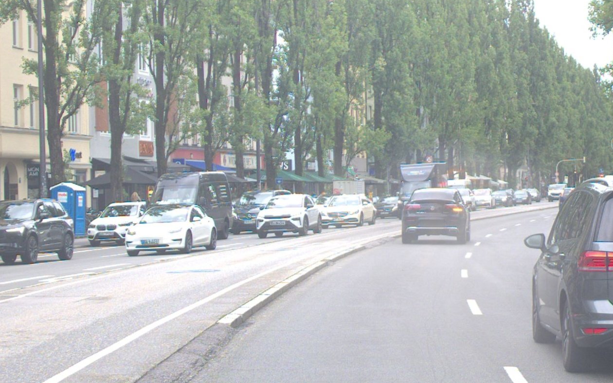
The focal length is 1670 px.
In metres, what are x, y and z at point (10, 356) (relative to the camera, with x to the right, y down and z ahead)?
(-2.58, 1.43, 14.59)

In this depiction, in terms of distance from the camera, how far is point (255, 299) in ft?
71.9

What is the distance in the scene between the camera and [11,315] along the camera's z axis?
19630mm

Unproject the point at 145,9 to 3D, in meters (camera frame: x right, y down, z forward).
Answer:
(-7.52, -8.40, 78.04)

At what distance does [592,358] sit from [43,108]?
68.2 meters

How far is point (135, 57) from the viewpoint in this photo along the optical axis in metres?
78.8

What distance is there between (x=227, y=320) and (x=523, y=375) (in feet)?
17.0

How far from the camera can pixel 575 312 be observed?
45.5 ft

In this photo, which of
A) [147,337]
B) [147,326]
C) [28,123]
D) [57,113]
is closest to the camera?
[147,337]

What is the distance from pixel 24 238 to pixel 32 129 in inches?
1366

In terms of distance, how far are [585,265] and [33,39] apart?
2690 inches

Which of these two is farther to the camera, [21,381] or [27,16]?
[27,16]

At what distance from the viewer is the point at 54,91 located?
71.2m

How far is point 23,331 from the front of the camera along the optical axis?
56.0 feet

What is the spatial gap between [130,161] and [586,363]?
6490 centimetres

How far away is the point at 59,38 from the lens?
7037 cm

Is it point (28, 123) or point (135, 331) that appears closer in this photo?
point (135, 331)

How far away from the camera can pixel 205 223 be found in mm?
48913

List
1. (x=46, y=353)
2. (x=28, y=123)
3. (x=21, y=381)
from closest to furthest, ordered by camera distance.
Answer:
(x=21, y=381), (x=46, y=353), (x=28, y=123)

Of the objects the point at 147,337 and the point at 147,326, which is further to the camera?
the point at 147,326

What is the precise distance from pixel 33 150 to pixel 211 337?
63395 millimetres

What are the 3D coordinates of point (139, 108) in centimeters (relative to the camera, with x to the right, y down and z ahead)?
(-787, -387, 7882)

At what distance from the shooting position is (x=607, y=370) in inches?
532
